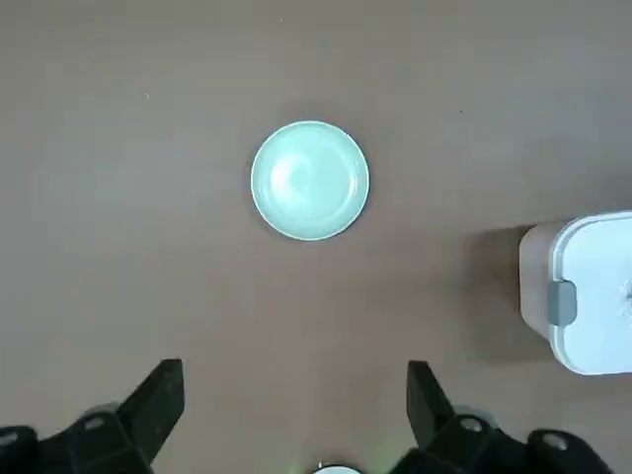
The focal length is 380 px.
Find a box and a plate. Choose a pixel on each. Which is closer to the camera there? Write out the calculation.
Box: at (583, 290), depth ≈ 55.2 cm
Plate: at (310, 181), depth ≈ 65.8 cm
Compare the depths: 55.2 < 65.8
Closer: box
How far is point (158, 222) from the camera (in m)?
0.673
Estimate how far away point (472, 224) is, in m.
0.687
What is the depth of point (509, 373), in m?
0.722
